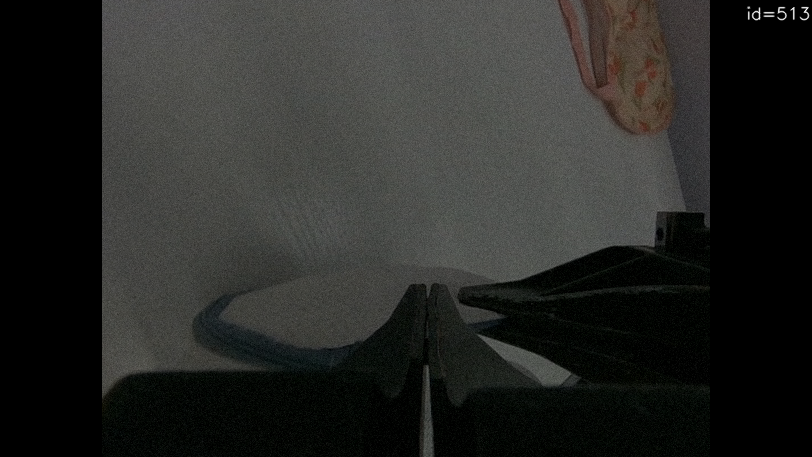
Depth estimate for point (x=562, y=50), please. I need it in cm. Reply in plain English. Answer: The depth is 53.1 cm.
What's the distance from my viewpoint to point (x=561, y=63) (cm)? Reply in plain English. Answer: Approximately 53.0 cm.
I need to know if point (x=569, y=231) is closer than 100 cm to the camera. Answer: Yes.
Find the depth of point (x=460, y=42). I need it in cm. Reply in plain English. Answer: Roughly 43.9 cm from the viewpoint.
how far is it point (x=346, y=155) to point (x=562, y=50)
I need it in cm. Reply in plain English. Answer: Best guess: 33.2 cm.
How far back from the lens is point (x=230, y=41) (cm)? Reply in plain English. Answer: Depth: 31.8 cm.
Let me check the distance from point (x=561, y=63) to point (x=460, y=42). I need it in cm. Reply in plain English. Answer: The distance is about 16.2 cm.
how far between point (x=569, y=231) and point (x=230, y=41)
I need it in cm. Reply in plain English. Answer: About 40.1 cm apart.
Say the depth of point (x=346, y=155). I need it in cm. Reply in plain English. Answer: The camera is 36.3 cm from point (x=346, y=155).
